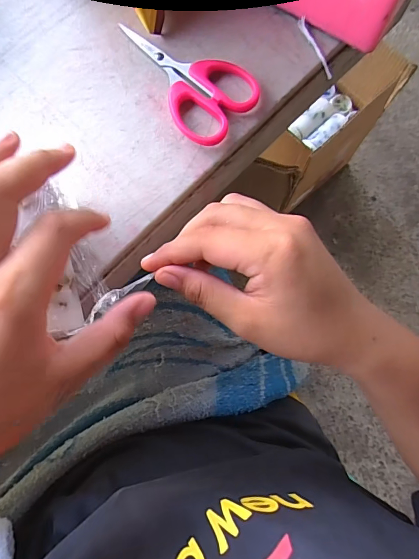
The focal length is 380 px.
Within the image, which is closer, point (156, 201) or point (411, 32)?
point (156, 201)

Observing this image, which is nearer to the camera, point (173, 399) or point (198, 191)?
point (198, 191)

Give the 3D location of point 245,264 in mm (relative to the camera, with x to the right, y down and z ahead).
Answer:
(18, -8, 191)

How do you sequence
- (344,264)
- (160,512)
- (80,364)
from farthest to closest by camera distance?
(344,264), (160,512), (80,364)

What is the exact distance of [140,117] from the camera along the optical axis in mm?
273

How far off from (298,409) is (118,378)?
0.20m

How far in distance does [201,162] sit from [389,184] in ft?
2.94

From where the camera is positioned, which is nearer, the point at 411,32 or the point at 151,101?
the point at 151,101

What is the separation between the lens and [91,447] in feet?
1.18

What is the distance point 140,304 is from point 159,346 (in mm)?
211

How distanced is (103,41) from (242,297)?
22.3 centimetres

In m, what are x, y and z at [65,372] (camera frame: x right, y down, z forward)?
(-0.064, 0.041, 0.169)

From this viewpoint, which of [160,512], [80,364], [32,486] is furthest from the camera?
[32,486]

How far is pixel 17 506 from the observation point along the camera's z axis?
0.35m

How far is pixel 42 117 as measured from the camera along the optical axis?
0.27 metres

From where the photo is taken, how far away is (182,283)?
0.21 meters

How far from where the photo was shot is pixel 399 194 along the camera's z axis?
3.289 ft

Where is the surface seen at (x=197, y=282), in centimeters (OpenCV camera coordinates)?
(-0.7, 0.1, 20.6)

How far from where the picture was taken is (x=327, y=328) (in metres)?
0.20

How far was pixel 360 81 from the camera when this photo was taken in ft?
2.63

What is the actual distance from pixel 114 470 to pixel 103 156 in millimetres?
256

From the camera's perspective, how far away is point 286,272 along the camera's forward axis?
7.31 inches

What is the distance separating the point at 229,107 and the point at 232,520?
0.26 meters
